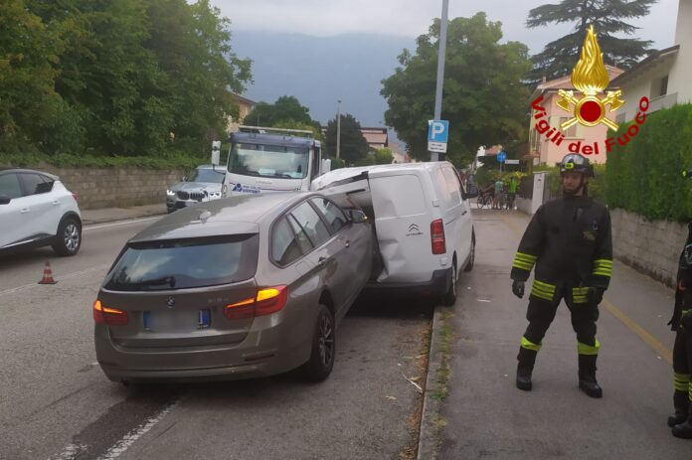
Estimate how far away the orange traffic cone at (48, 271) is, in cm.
926.6
